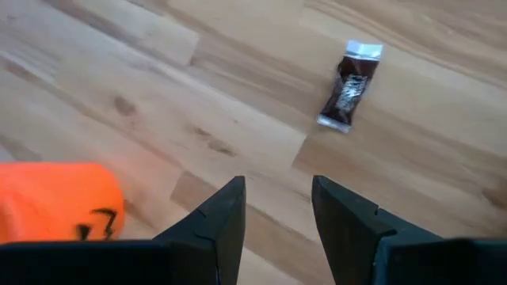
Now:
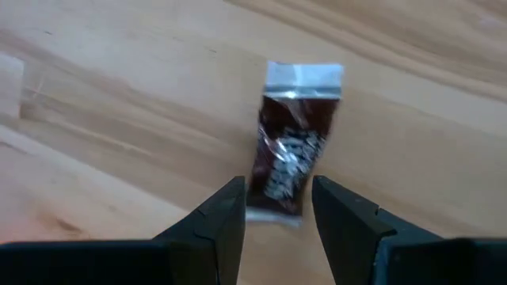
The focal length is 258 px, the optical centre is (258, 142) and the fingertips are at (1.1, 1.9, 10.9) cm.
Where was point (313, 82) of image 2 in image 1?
[366, 52]
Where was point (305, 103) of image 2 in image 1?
[362, 62]
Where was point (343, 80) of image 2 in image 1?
[381, 52]
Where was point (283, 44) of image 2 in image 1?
[350, 35]
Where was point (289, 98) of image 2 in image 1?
[356, 58]
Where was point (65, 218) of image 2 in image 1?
[202, 127]
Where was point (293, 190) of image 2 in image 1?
[351, 107]
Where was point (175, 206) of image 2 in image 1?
[280, 121]
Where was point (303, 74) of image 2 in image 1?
[363, 48]
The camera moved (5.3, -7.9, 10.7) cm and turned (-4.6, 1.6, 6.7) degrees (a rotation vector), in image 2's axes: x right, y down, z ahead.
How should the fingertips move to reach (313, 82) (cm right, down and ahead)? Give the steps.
Same point in image 1: (366, 52)
Lens distortion: small
Without the rotation = (366, 52) rotated by (4.6, -1.6, -6.7) degrees = (348, 17)
Parallax in y = 17 - 82 = -65 px
Pixels from centre = 17 - 142 = -125 px
Depth = (focal length · move down - pixels from centre · move ahead) / parallax = (258 · (-7.9) - (-125) · 10.7) / (-65) = (-2038.2 - (-1337.5)) / (-65) = -700.7 / (-65) = 10.8 cm
Right of the camera = (x - centre x) · depth / focal length = (313 - 258) · 10.8 / 258 = 2.3 cm
Down from the camera = (y - centre y) · depth / focal length = (82 - 142) · 10.8 / 258 = -2.5 cm
Offset = (right, down, depth) - fingertips = (2.3, -2.5, 10.8) - (1.1, 1.9, 10.9) = (1.2, -4.4, -0.1) cm
Between the fingers? no
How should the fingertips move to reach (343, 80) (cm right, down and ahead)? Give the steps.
Same point in image 1: (381, 52)
Lens distortion: small
Without the rotation = (381, 52) rotated by (4.6, -1.6, -6.7) degrees = (364, 16)
Parallax in y = 16 - 80 = -64 px
Pixels from centre = 16 - 142 = -126 px
Depth = (focal length · move down - pixels from centre · move ahead) / parallax = (258 · (-7.9) - (-126) · 10.7) / (-64) = (-2038.2 - (-1348.2)) / (-64) = -690 / (-64) = 10.8 cm
Right of the camera = (x - centre x) · depth / focal length = (343 - 258) · 10.8 / 258 = 3.6 cm
Down from the camera = (y - centre y) · depth / focal length = (80 - 142) · 10.8 / 258 = -2.6 cm
Offset = (right, down, depth) - fingertips = (3.6, -2.6, 10.8) - (1.1, 1.9, 10.9) = (2.5, -4.5, -0.1) cm
Between the fingers? no
